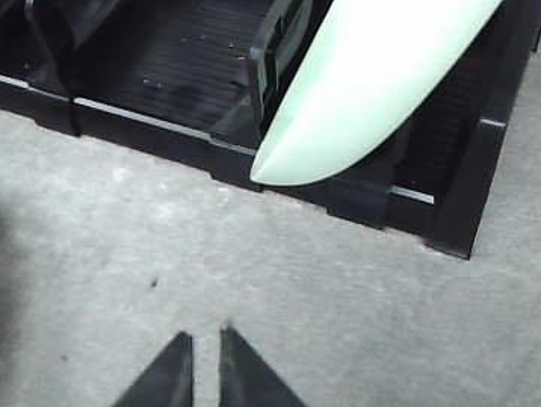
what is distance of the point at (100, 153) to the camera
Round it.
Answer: ~0.30 metres
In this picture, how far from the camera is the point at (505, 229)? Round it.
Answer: ~0.26 metres
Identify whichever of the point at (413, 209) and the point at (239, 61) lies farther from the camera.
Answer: the point at (239, 61)
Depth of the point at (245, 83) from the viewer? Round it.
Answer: ~0.30 metres
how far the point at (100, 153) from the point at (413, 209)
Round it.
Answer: ~0.14 metres
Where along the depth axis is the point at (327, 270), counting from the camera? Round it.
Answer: ~0.26 metres
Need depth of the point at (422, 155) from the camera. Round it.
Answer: ~0.26 metres
